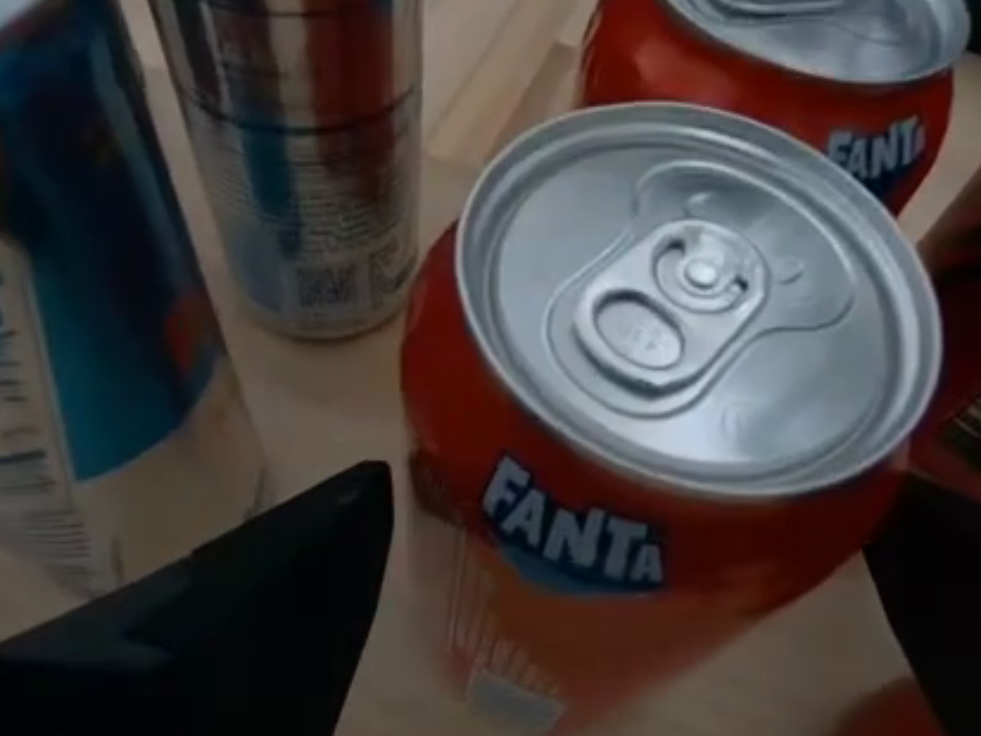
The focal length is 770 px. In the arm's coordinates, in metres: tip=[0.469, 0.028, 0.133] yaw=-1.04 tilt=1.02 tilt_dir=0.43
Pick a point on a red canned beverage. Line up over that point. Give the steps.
Red canned beverage: at (671, 350)
Going straight down, the gripper lands at: (635, 504)
Error right in the picture ≈ -0.005 m (as if seen from straight overhead; perspective puts the point's pixel right of the landing spot)
Error up in the picture ≈ -0.001 m
Picture right, in the arm's axes = (cos(yaw), sin(yaw)) = (cos(-1.04), sin(-1.04)) = (0.506, -0.862)
Picture up, in the arm's axes = (-sin(yaw), cos(yaw)) = (0.862, 0.506)
Move = error right · picture right + error up · picture up = -0.005 · (0.506, -0.862) + (-0.001) · (0.862, 0.506) = (-0.003, 0.004) m
Goal = tip + move = (0.469, 0.028) + (-0.003, 0.004) = (0.466, 0.032) m
Length of the move = √((-0.003)² + 0.004²) = 0.005 m
Lined up before moving (within 0.02 m)? 0.005 < 0.02, so yes
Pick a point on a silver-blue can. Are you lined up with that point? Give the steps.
Silver-blue can: at (286, 10)
Going straight down, the gripper lands at: (635, 504)
Error right in the picture ≈ -0.064 m
Error up in the picture ≈ 0.083 m
Picture right, in the arm's axes = (cos(yaw), sin(yaw)) = (cos(-1.04), sin(-1.04)) = (0.506, -0.862)
Picture up, in the arm's axes = (-sin(yaw), cos(yaw)) = (0.862, 0.506)
Move = error right · picture right + error up · picture up = -0.064 · (0.506, -0.862) + 0.083 · (0.862, 0.506) = (0.039, 0.097) m
Goal = tip + move = (0.469, 0.028) + (0.039, 0.097) = (0.508, 0.125) m
Length of the move = √(0.039² + 0.097²) = 0.105 m
Lined up (within 0.02 m)? 0.105 ≥ 0.02, so no
